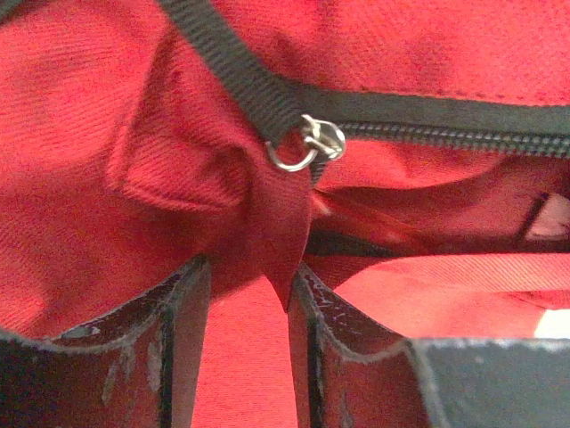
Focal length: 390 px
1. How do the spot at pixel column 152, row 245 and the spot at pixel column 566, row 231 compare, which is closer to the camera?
spot at pixel column 152, row 245
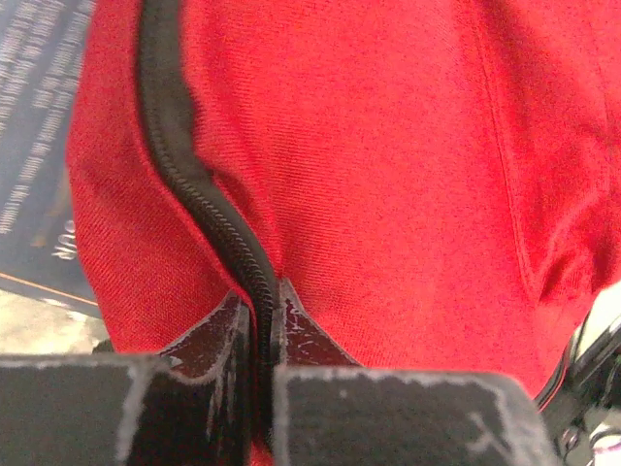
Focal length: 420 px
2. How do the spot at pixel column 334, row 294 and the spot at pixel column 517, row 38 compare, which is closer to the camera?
spot at pixel column 334, row 294
